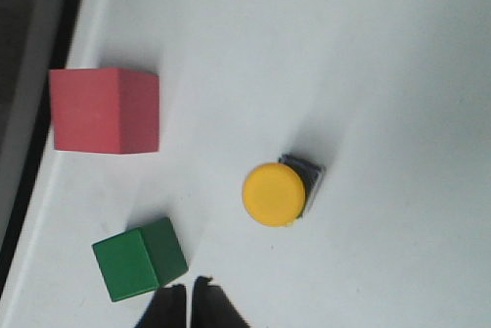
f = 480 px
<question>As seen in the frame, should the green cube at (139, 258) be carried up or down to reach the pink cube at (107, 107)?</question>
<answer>up</answer>
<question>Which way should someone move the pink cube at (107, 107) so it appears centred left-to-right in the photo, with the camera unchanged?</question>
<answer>right</answer>
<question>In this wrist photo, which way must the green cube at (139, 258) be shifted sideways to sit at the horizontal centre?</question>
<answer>right</answer>
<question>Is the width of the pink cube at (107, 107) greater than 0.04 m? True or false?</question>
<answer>true</answer>
